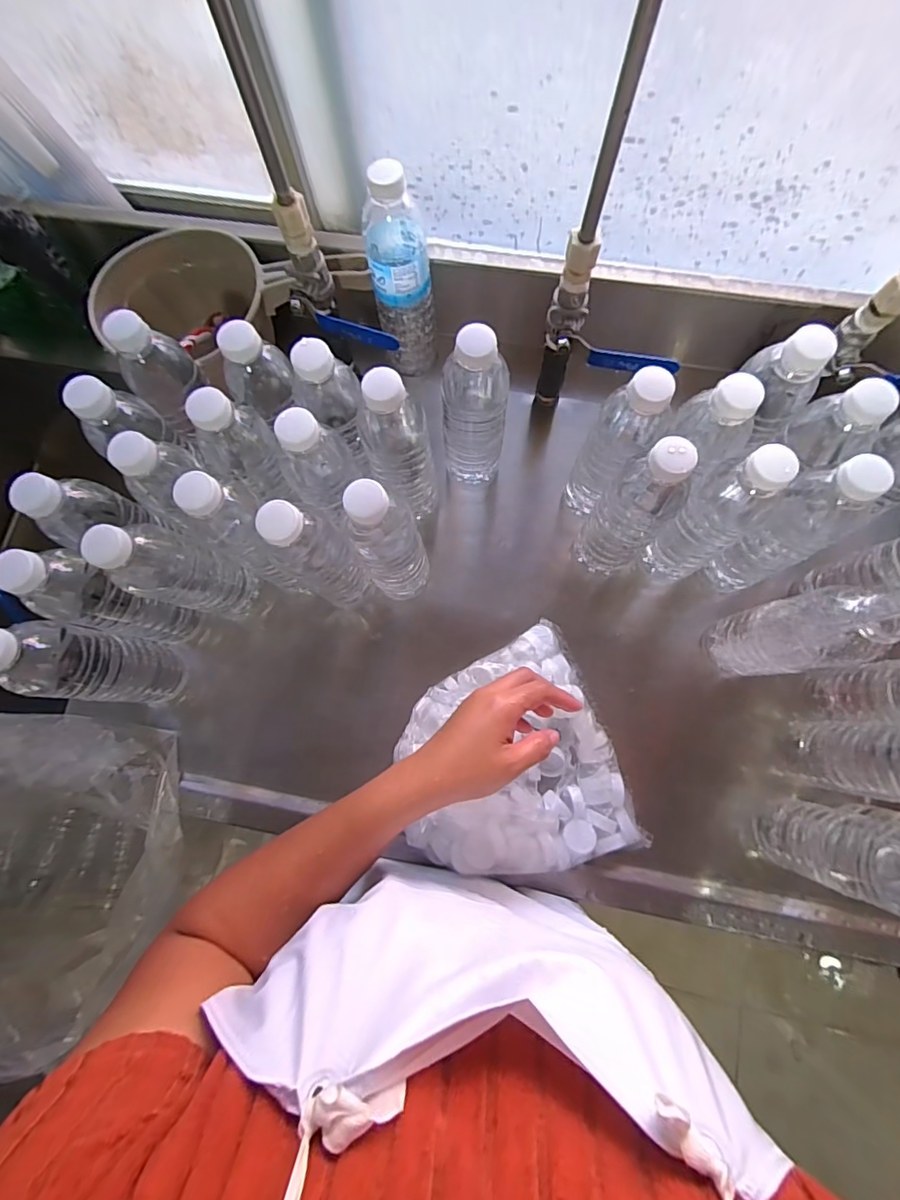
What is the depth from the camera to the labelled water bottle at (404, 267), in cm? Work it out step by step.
Opposite edges: (380, 158), (420, 376)
Real size across the line of sight ≈ 22.9 cm
Size in the image = √((420 − 380)² + (376 − 158)²) = 222 px
Focal length ≈ 490 px
Depth = focal length × real size ÷ size in the image = 490 × 22.9 ÷ 222 = 50.5 cm
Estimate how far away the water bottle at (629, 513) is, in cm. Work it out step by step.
Opposite edges: (688, 440), (586, 569)
Real size across the line of sight ≈ 14.9 cm
Size in the image = √((688 − 586)² + (569 − 440)²) = 164 px
Depth = focal length × real size ÷ size in the image = 490 × 14.9 ÷ 164 = 44.5 cm
